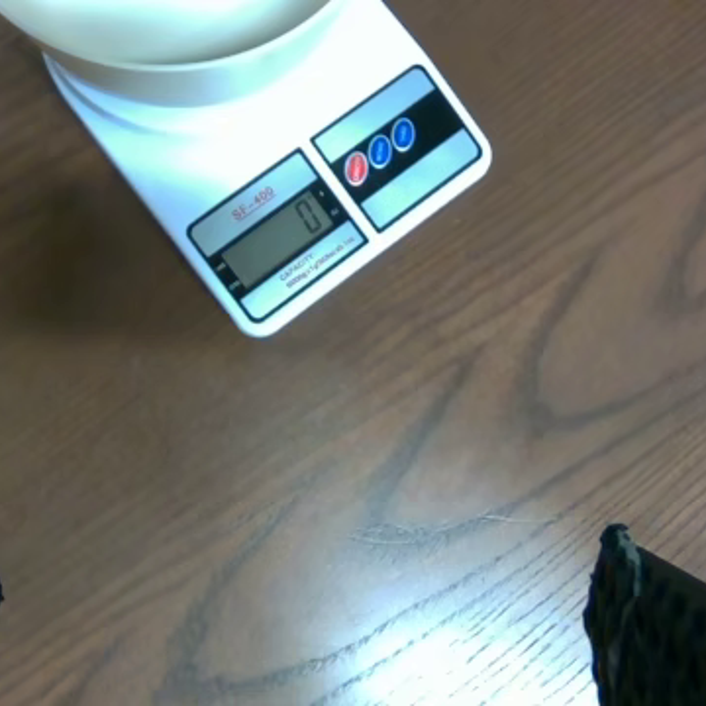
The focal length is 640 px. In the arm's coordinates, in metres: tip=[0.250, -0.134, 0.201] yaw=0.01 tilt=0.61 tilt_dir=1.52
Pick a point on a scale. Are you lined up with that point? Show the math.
Scale: at (289, 177)
Spot straight below the gripper: (277, 492)
Error right in the picture ≈ 0.003 m
Error up in the picture ≈ 0.146 m
Picture right, in the arm's axes = (cos(yaw), sin(yaw)) = (cos(0.01), sin(0.01)) = (1.000, 0.010)
Picture up, in the arm's axes = (-sin(yaw), cos(yaw)) = (-0.010, 1.000)
Move = error right * picture right + error up * picture up = 0.003 * (1.000, 0.010) + 0.146 * (-0.010, 1.000) = (0.002, 0.146) m
Goal = tip + move = (0.250, -0.134) + (0.002, 0.146) = (0.252, 0.012) m
Length of the move = sqrt(0.002^2 + 0.146^2) = 0.146 m
Lined up (within 0.02 m)? 0.146 >= 0.02, so no
